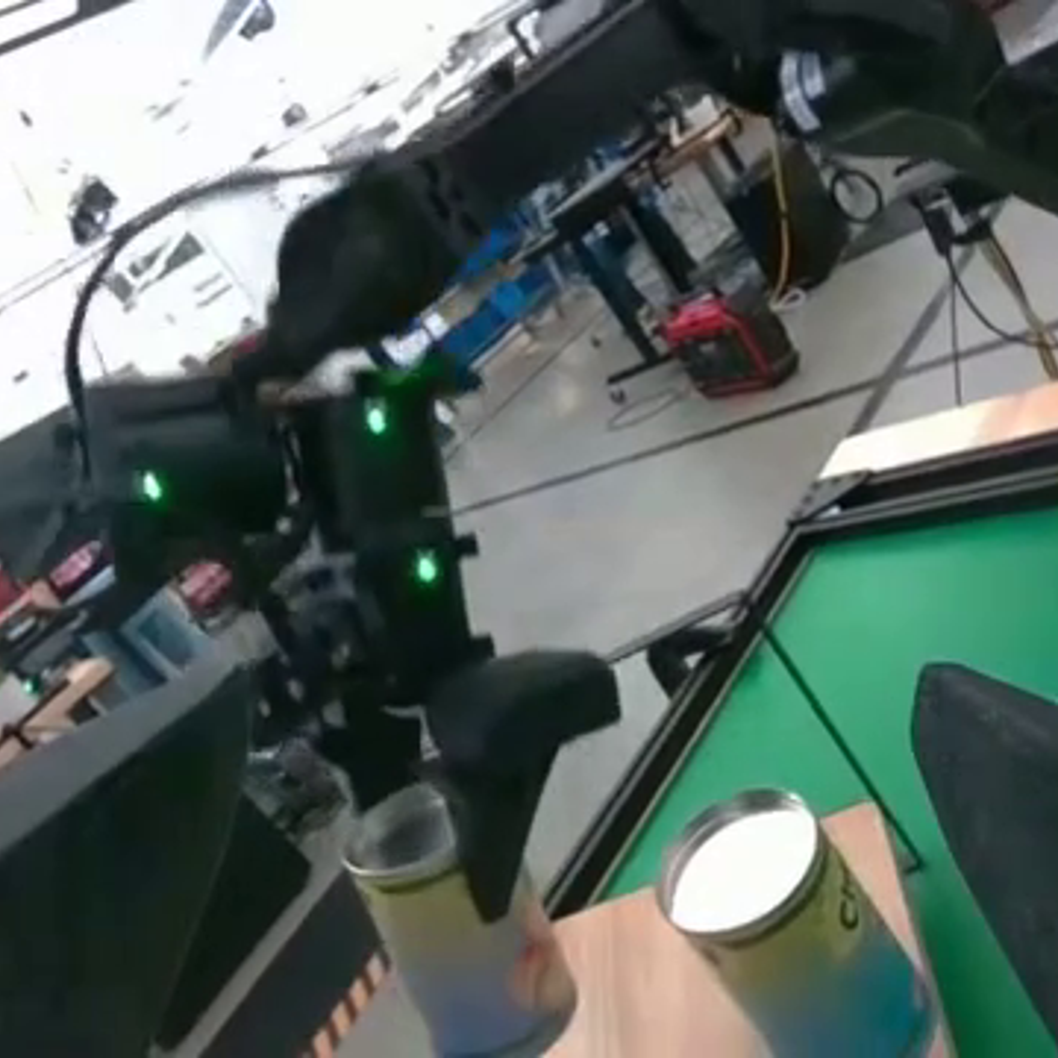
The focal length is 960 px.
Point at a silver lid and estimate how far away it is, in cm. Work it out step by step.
Location: (742, 856)
Endpoints: (669, 916), (810, 811)
Size in the image = √((810 - 669)² + (916 - 811)²) = 176 px
Physical size ≈ 6.5 cm
Distance = focal length × physical size / size in the image = 960 × 6.5 / 176 = 35.5 cm
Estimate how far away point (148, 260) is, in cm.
455.3
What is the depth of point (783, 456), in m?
3.107
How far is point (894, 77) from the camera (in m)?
0.393
